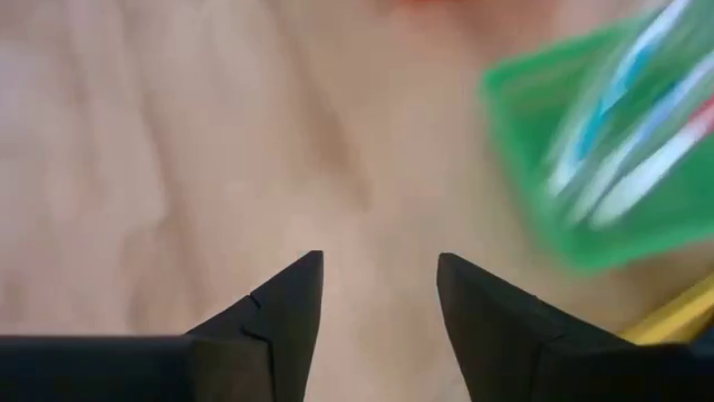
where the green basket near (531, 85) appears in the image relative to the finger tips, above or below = above
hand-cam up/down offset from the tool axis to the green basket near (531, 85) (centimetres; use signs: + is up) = 4.6
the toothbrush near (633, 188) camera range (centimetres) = 18.8
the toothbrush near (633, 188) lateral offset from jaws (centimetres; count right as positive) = 13.6
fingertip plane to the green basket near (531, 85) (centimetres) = 11.9
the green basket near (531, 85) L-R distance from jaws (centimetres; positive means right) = 9.0
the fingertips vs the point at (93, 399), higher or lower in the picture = higher
